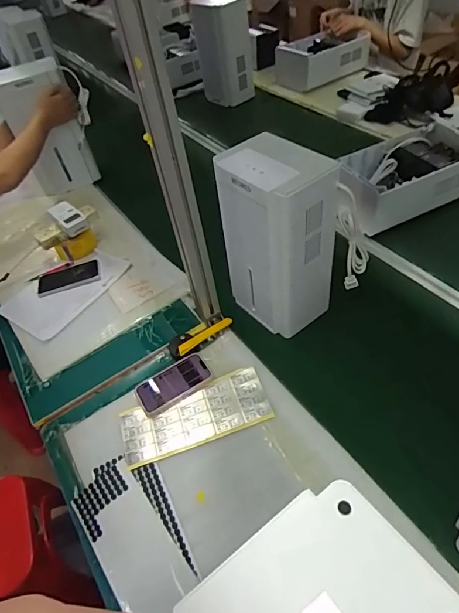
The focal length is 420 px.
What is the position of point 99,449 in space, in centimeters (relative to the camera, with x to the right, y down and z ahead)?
(-23.6, 26.0, 76.5)

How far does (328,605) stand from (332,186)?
0.588 meters

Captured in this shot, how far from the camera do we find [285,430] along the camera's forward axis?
0.740m

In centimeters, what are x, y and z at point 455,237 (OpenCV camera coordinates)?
(57.2, -17.5, 106.1)

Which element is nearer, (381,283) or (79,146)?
(381,283)

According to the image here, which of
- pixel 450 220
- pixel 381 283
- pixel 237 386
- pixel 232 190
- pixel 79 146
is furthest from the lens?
pixel 79 146

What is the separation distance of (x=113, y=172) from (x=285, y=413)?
40.69 inches

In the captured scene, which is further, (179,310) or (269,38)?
(269,38)

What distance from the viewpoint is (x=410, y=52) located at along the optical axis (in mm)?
1751

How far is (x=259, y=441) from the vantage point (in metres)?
0.738

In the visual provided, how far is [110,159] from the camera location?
4.543 feet

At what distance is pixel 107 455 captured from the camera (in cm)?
75.5

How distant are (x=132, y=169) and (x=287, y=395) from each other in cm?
96.8

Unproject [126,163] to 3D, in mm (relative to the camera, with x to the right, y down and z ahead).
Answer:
(-341, -473, 1386)

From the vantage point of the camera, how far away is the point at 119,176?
1.408m

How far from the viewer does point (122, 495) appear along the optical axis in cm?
71.2

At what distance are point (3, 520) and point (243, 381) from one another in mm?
704

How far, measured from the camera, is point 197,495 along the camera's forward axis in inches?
27.38

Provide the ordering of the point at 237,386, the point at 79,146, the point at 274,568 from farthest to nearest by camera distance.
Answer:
the point at 79,146 → the point at 237,386 → the point at 274,568

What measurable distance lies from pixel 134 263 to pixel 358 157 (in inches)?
26.12

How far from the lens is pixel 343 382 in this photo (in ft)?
3.110

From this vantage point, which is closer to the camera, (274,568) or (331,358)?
(274,568)

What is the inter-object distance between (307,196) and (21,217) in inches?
41.59
